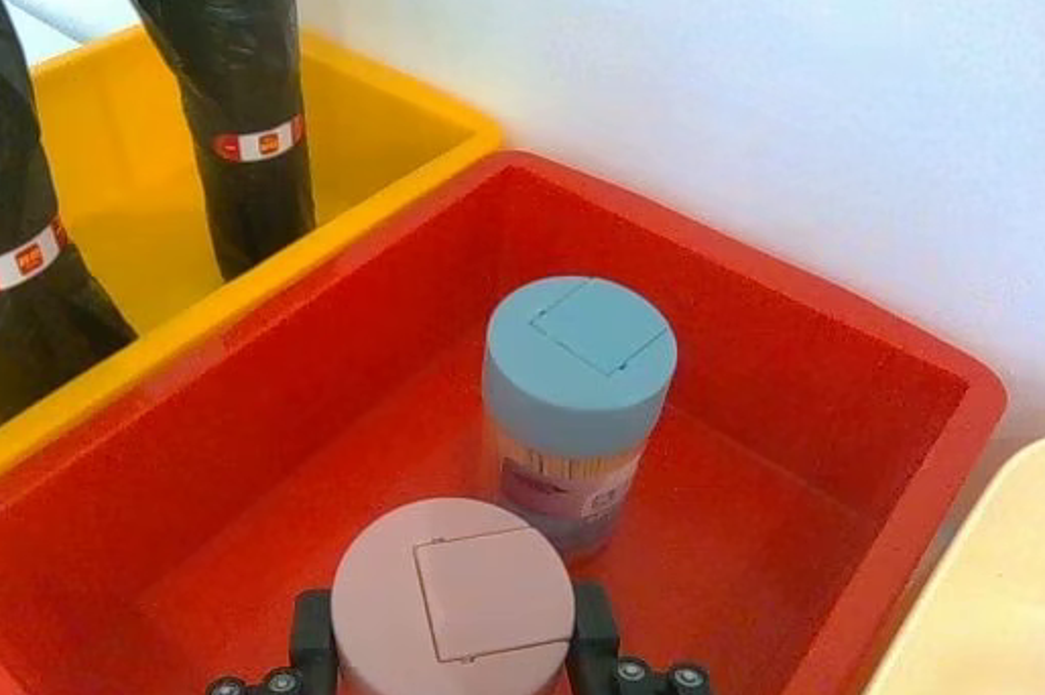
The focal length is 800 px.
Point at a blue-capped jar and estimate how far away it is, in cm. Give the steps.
Pixel: (582, 356)
Opposite edges: (485, 377), (645, 442)
Size in pixels = sqrt((645 - 485)^2 + (442 - 377)^2) = 173 px
True size: about 4.5 cm
Distance = focal length * true size / size in pixels = 800 * 4.5 / 173 = 20.8 cm
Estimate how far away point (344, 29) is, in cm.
33.6
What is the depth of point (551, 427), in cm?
20.0
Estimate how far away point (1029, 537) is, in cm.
22.1
